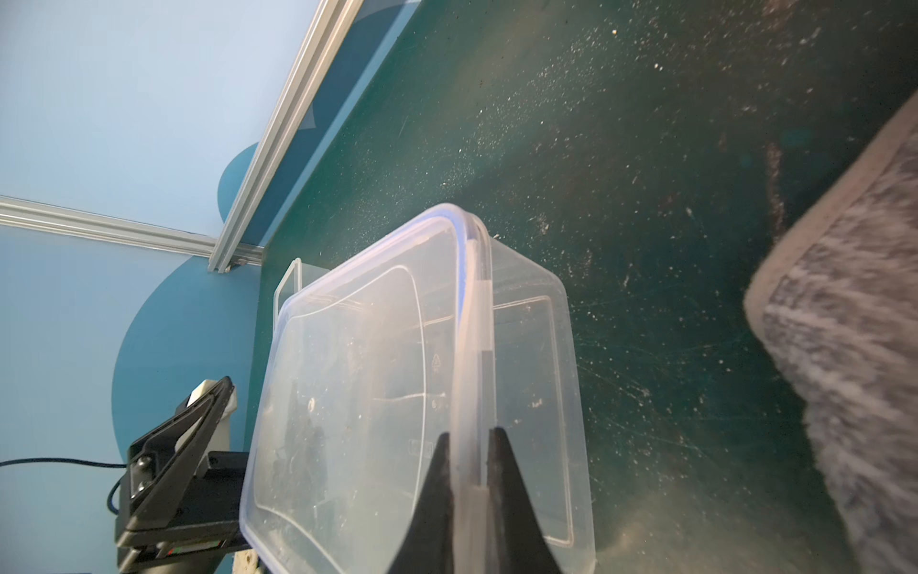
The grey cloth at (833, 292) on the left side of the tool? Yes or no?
no

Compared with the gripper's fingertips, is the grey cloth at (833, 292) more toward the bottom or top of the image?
top

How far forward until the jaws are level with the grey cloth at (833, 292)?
0.8 in

